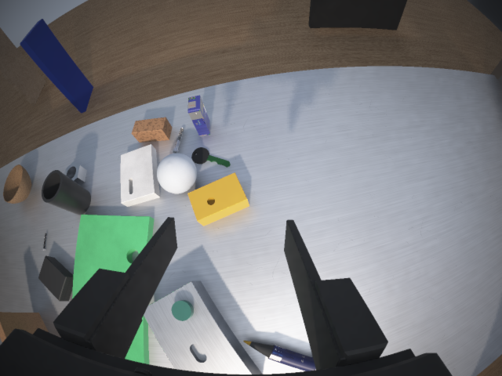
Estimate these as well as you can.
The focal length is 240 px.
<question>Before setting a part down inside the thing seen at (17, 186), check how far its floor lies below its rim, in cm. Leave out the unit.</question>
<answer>3.7</answer>
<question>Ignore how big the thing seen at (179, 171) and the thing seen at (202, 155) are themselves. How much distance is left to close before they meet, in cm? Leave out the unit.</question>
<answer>1.2</answer>
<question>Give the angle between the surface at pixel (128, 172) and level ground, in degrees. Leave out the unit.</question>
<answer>0</answer>
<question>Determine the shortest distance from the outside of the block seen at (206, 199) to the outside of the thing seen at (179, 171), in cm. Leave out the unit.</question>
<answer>0.7</answer>
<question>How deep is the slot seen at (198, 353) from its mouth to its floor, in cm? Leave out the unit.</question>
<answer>0.7</answer>
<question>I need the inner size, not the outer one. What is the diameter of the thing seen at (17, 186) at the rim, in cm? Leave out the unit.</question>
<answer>8.0</answer>
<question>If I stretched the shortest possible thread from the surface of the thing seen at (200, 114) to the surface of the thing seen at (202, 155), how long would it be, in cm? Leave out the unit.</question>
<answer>2.1</answer>
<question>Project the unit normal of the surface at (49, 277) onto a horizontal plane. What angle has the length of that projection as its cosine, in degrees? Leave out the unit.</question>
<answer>90</answer>
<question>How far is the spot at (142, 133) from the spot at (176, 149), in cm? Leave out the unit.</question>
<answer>6.1</answer>
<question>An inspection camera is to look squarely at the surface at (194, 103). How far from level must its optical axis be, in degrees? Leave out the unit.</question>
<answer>89</answer>
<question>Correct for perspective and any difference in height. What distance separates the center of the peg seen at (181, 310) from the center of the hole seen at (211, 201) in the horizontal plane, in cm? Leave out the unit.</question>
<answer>12.6</answer>
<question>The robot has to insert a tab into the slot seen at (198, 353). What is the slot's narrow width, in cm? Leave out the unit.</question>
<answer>1.3</answer>
